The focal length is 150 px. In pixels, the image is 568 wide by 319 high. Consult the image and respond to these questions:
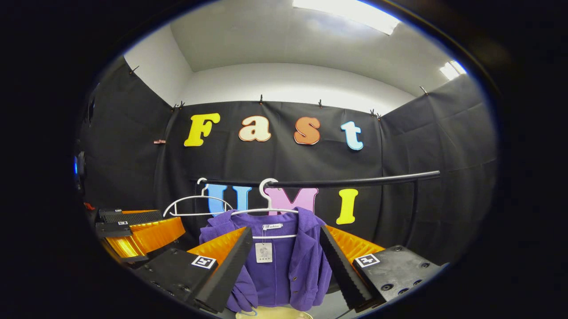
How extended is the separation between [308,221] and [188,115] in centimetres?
122.6

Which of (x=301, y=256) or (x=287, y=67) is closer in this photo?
(x=301, y=256)

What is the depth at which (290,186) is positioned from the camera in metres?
0.34

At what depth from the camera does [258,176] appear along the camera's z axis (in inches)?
34.13

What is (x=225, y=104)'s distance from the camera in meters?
1.00

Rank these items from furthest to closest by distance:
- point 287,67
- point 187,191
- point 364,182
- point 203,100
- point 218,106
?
1. point 287,67
2. point 203,100
3. point 218,106
4. point 187,191
5. point 364,182

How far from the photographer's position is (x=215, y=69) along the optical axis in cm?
148.0

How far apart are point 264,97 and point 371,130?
1012 millimetres

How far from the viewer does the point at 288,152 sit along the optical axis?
3.058 ft

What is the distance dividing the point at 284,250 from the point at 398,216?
910 mm

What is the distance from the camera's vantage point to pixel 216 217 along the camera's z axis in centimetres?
30.4

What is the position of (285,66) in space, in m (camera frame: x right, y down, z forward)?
(0.003, -1.612, 1.621)

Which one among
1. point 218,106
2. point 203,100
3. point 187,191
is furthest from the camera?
point 203,100

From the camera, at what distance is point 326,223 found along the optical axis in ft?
2.62

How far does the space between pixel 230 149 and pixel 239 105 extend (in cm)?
44.2

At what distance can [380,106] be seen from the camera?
5.127ft

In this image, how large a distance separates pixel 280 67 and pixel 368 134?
1.60m

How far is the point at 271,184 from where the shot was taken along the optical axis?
0.36m

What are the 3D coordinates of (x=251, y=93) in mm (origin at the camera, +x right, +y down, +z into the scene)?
(-379, -892, 1396)

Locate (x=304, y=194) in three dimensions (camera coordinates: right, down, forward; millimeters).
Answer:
(121, 220, 841)

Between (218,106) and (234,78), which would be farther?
(234,78)

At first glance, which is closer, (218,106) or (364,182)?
(364,182)

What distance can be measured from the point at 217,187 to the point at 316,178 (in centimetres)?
63.5
